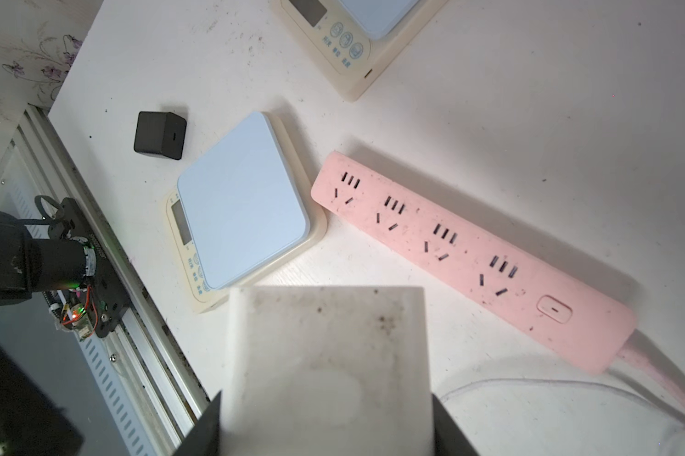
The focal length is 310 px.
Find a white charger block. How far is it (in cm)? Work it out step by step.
Pixel: (326, 380)
Edges: (222, 398), (431, 398)
Size in the image = 431 - 222 = 209 px
Real size: about 5.0 cm
Depth = focal length * real size / size in the image = 310 * 5.0 / 209 = 7.4 cm
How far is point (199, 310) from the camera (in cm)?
33.5
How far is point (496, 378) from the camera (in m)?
0.23
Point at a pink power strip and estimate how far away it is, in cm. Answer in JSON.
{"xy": [468, 246], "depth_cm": 21.7}
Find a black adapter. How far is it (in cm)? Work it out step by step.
Pixel: (160, 136)
Edges: (136, 130), (184, 137)
Size in the image = sqrt((184 - 136)^2 + (137 - 130)^2) = 49 px
Real size: about 5.7 cm
Depth = focal length * real size / size in the image = 310 * 5.7 / 49 = 36.1 cm
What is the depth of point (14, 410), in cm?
8.1
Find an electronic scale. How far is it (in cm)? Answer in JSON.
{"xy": [239, 204], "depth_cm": 29.3}
